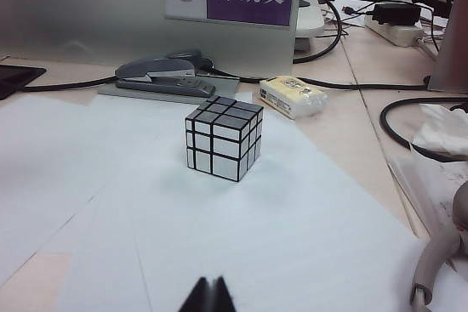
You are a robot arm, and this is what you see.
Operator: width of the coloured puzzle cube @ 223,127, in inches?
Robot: approximately 3.1 inches
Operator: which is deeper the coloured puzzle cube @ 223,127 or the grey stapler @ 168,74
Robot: the grey stapler
